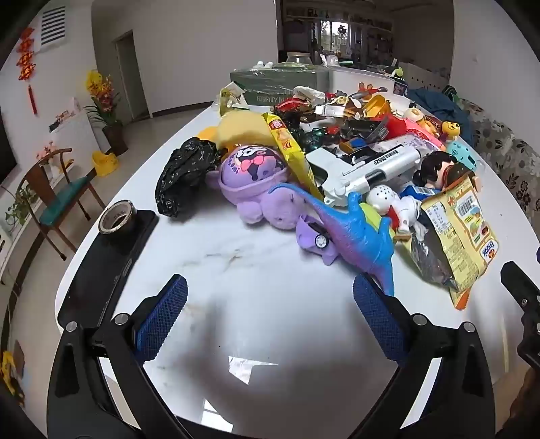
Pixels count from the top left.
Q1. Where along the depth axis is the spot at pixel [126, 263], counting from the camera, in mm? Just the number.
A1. 159

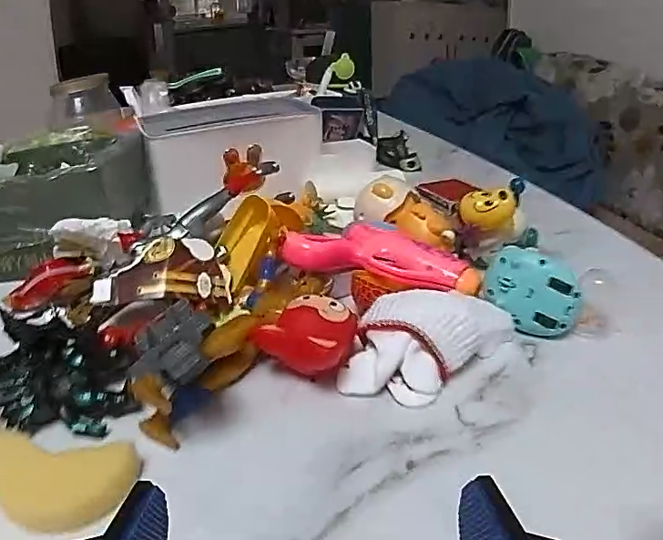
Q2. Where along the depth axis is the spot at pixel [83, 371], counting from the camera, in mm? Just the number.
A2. 303

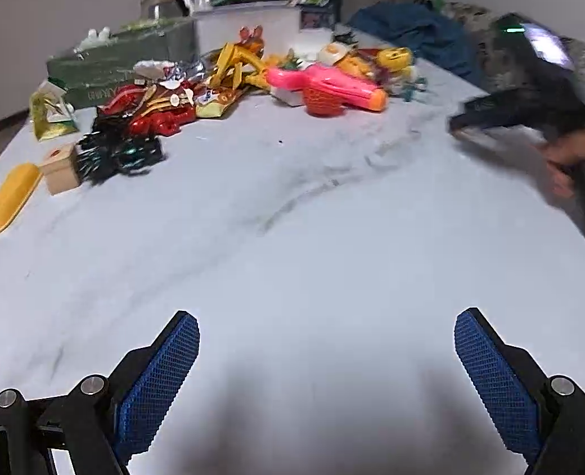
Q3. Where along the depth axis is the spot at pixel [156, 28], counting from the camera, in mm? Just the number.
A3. 450

